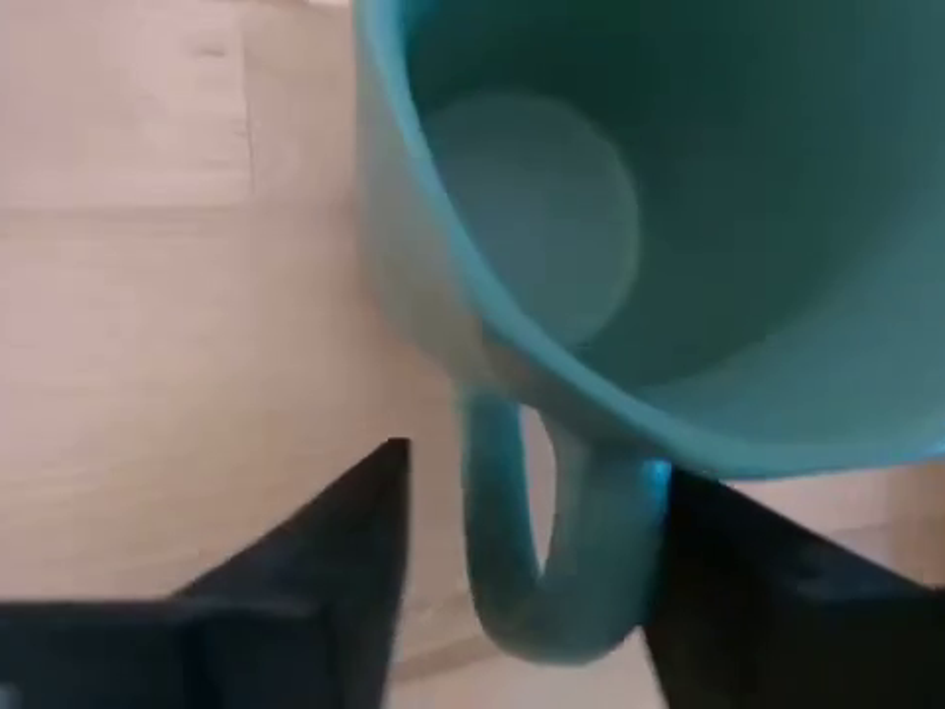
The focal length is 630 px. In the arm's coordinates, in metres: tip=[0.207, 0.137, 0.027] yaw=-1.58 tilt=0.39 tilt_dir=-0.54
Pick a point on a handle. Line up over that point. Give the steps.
Handle: pixel (562, 611)
Where the gripper would land: (510, 460)
Offset right in the image ≈ -0.002 m
Offset up in the image ≈ -0.014 m
Image right, in the arm's axes = (cos(yaw), sin(yaw)) = (cos(-1.58), sin(-1.58)) = (-0.009, -1.000)
Image up, in the arm's axes = (-sin(yaw), cos(yaw)) = (1.000, -0.009)
Move = offset right × image right + offset up × image up = -0.002 × (-0.009, -1.000) + (-0.014) × (1.000, -0.009) = (-0.014, 0.002) m
Target = tip + move = (0.207, 0.137) + (-0.014, 0.002) = (0.193, 0.139) m
Distance to move = √((-0.014)² + 0.002²) = 0.014 m
Lined up to begin with (within 0.02 m)? 0.014 < 0.02, so yes
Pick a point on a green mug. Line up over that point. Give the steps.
Green mug: pixel (583, 219)
Where the gripper would land: (510, 460)
Offset right in the image ≈ 0.028 m
Offset up in the image ≈ 0.048 m
Image right, in the arm's axes = (cos(yaw), sin(yaw)) = (cos(-1.58), sin(-1.58)) = (-0.009, -1.000)
Image up, in the arm's axes = (-sin(yaw), cos(yaw)) = (1.000, -0.009)
Move = offset right × image right + offset up × image up = 0.028 × (-0.009, -1.000) + 0.048 × (1.000, -0.009) = (0.048, -0.028) m
Target = tip + move = (0.207, 0.137) + (0.048, -0.028) = (0.255, 0.109) m
Distance to move = √(0.048² + (-0.028)²) = 0.056 m
Lined up to begin with (within 0.02 m)? 0.056 ≥ 0.02, so no
